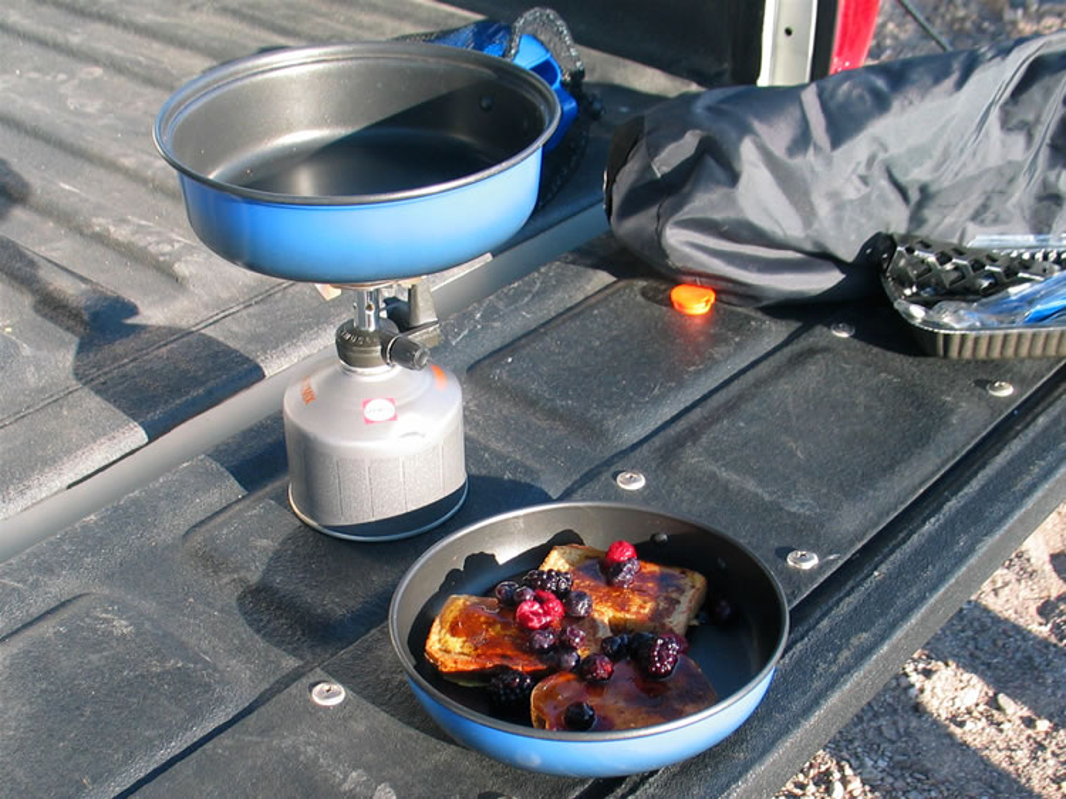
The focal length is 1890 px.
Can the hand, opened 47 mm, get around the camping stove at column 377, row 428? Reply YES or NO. NO
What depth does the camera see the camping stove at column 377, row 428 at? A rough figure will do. about 1028 mm
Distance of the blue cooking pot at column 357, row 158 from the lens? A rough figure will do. about 1090 mm
